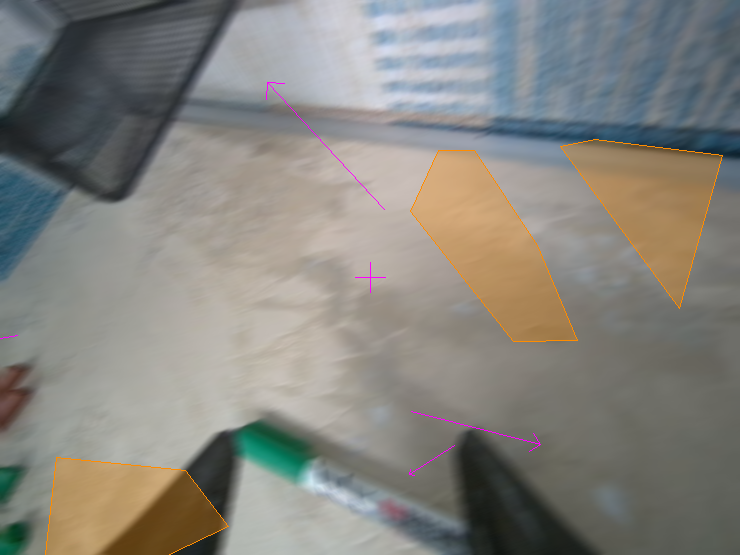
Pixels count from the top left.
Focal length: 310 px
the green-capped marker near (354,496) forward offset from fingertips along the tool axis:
0.8 centimetres
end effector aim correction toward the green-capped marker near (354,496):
right by 0.4 centimetres and down by 3.5 centimetres
